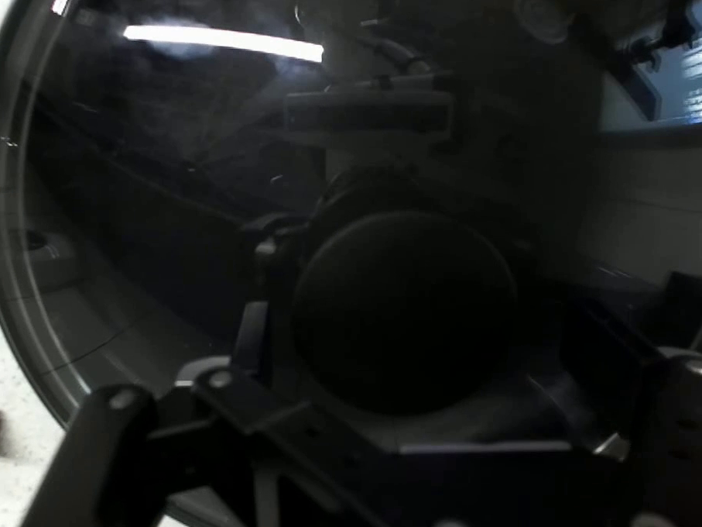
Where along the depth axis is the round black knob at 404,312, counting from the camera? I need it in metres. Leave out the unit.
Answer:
0.146
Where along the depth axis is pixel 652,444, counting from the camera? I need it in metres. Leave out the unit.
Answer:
0.089
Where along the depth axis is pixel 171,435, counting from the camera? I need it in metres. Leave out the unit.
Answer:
0.104
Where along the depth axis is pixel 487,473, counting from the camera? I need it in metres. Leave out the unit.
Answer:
0.088
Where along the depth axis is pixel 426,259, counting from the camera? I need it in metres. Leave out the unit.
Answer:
0.144
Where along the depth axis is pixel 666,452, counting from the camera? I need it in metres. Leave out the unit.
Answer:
0.087
